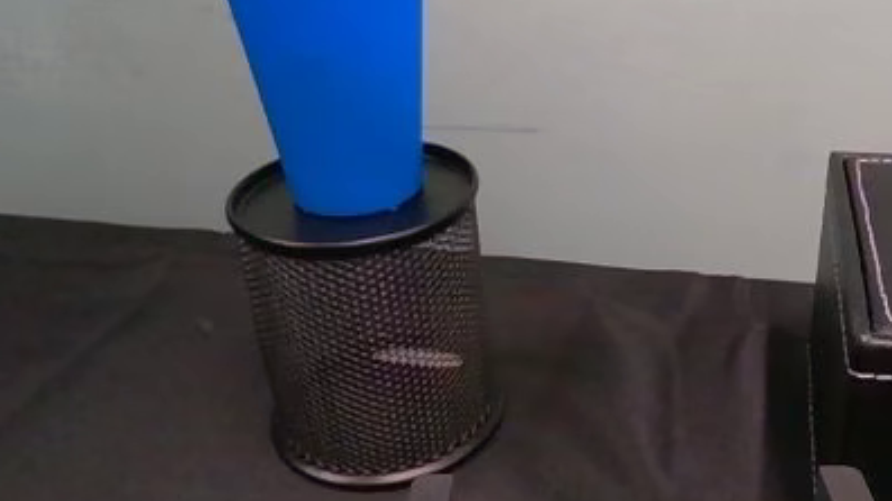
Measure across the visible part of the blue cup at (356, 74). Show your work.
True span: about 5.1 cm
Opposite edges: (252, 74), (421, 74)
Apparent span = 421 - 252 = 169 px
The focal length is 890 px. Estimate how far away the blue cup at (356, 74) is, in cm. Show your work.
Distance from the camera = focal length * true span / apparent span = 890 * 5.1 / 169 = 26.9 cm
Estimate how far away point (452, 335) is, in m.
0.297
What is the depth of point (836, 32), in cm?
66.3
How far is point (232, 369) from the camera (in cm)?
37.2
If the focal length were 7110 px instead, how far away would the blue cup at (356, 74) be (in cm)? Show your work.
Distance from the camera = focal length * true span / apparent span = 7110 * 5.1 / 169 = 214.6 cm
